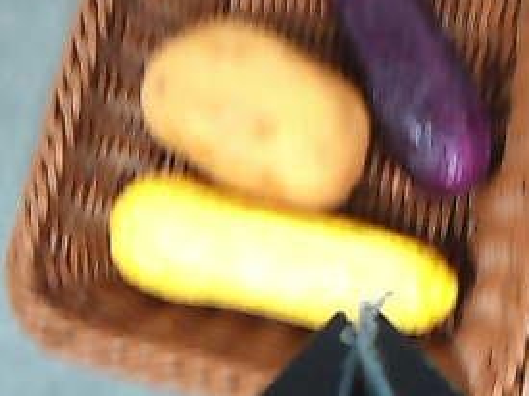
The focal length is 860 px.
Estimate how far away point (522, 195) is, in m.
0.301
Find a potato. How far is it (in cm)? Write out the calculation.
Location: (274, 125)
Edges: (156, 52), (358, 178)
Size in the image = √((358 - 156)² + (178 - 52)²) = 238 px
Real size ≈ 8.7 cm
Depth = focal length · real size / size in the image = 860 · 8.7 / 238 = 31.4 cm
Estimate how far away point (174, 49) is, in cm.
31.4
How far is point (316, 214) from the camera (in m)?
0.316
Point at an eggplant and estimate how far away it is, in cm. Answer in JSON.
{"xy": [428, 108], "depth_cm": 31.1}
